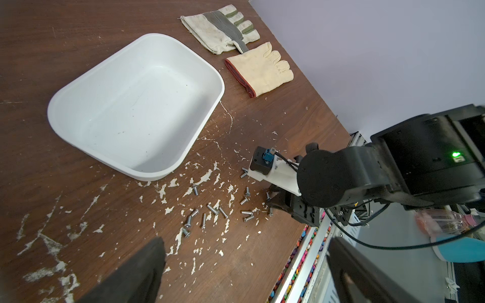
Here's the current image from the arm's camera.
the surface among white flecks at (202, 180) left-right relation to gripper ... left
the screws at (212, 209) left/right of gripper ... left
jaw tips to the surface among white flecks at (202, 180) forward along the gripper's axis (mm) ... 190
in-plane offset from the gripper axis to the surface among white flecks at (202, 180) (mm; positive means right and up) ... -77, -100
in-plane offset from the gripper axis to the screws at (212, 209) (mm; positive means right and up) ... -56, -132
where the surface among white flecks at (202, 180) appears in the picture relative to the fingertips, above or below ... above
